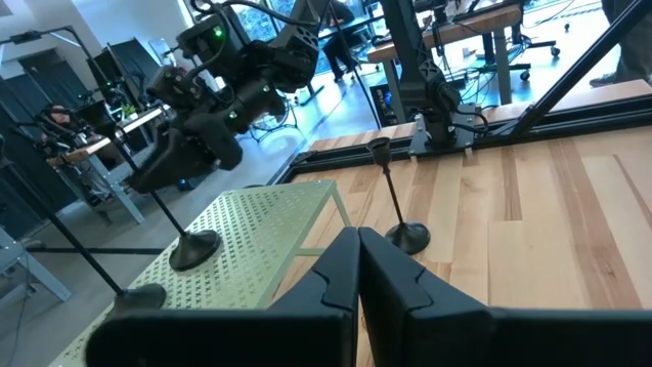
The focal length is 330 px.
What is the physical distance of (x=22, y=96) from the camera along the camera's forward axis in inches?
143.51

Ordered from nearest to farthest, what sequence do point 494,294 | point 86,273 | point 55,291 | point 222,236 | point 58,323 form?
point 494,294
point 222,236
point 58,323
point 55,291
point 86,273

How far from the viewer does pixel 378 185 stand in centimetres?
69.8

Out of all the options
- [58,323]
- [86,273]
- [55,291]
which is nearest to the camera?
[58,323]

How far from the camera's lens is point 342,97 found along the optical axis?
4.436 metres

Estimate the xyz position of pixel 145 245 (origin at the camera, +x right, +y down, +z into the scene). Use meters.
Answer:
(-1.601, 0.551, 2.936)

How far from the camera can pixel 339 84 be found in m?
4.979

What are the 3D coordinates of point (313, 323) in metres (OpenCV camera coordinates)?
(-0.001, 0.015, 0.035)

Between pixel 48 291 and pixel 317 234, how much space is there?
3283 mm

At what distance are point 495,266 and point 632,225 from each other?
0.554ft

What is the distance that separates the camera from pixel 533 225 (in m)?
0.458

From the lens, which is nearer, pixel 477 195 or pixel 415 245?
pixel 415 245

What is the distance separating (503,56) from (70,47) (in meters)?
4.625

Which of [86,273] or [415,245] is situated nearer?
[415,245]

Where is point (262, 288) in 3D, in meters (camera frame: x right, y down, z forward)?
(-0.064, 0.106, 0.334)

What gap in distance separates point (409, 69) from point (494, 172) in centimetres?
24.6

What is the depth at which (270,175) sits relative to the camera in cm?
318.6

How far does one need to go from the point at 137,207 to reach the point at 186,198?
29.87 inches

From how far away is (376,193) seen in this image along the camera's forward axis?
675mm

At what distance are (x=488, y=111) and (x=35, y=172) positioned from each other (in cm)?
463.0

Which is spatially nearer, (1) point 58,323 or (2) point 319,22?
(2) point 319,22

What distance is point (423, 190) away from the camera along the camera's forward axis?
625 millimetres

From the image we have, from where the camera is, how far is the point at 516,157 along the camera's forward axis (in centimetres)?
60.6
